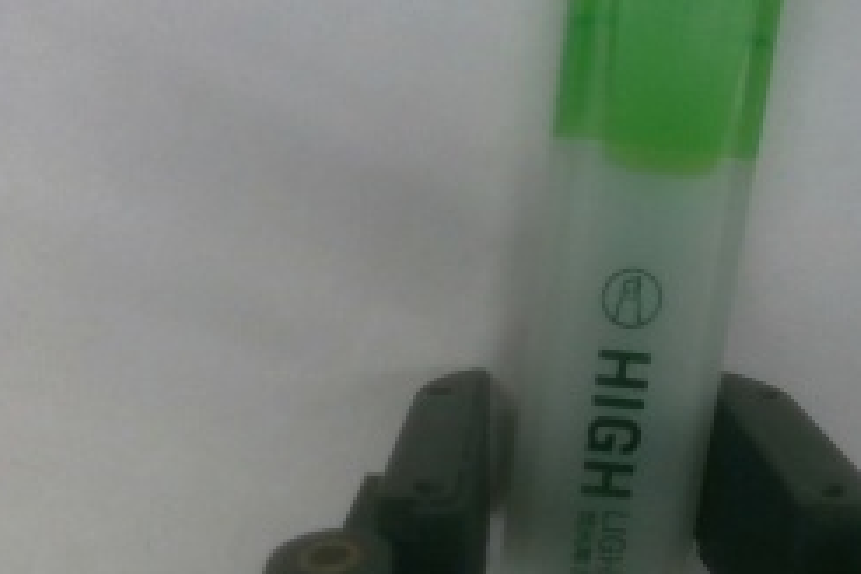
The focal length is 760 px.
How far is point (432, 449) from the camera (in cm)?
7.8
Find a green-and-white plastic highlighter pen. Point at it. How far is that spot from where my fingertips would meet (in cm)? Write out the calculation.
Where the fingertips would meet: at (587, 421), depth: about 11.2 cm
Green-and-white plastic highlighter pen: at (670, 43), depth: about 7.5 cm
Ahead = object depth - fingertip depth = 7.5 - 11.2 = -3.7 cm
Right of the fingertips: about 0.5 cm
Down from the fingertips: about -4.0 cm
Straight-line distance = sqrt(ahead^2 + right^2 + down^2) = sqrt((-3.7)^2 + 0.5^2 + (-4.0)^2) = 5.5 cm
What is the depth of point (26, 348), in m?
0.112
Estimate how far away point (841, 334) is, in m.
0.111
